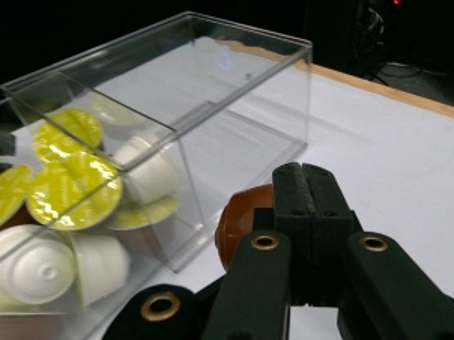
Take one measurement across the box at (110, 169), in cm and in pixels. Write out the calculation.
Real span ≈ 18.9 cm
Endpoints: (37, 73), (184, 267)
Span in pixels = √((184 - 37)² + (267 - 73)²) = 243 px
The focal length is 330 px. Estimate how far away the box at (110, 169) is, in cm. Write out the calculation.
Depth = focal length · real span / span in pixels = 330 · 18.9 / 243 = 25.7 cm
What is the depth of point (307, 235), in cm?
8.3
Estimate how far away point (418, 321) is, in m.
0.05
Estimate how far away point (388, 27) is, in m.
1.72
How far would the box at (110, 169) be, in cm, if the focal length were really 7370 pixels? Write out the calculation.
Depth = focal length · real span / span in pixels = 7370 · 18.9 / 243 = 573.2 cm
